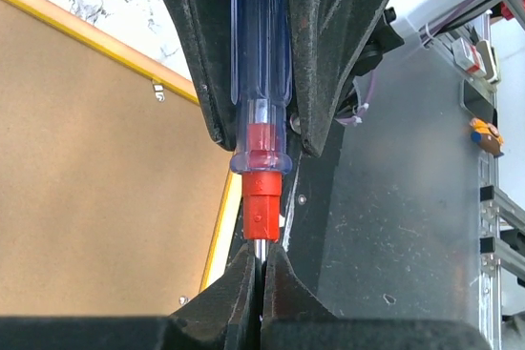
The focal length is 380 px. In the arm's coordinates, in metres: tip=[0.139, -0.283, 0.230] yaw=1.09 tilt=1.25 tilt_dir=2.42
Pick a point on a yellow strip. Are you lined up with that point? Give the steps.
Yellow strip: pixel (55, 14)
Going straight down, the gripper lands at: (127, 287)
Offset right in the image: about -0.089 m
Offset up in the image: about 0.220 m
Image right, in the arm's axes = (cos(yaw), sin(yaw)) = (cos(1.09), sin(1.09)) = (0.462, 0.887)
Image up, in the arm's axes = (-sin(yaw), cos(yaw)) = (-0.887, 0.462)
Move = offset right * image right + offset up * image up = -0.089 * (0.462, 0.887) + 0.220 * (-0.887, 0.462) = (-0.236, 0.023) m
New position = tip + move = (0.139, -0.283) + (-0.236, 0.023) = (-0.097, -0.260) m
Length of the move = sqrt((-0.236)^2 + 0.023^2) = 0.237 m
Lined up (within 0.02 m)? 0.237 >= 0.02, so no
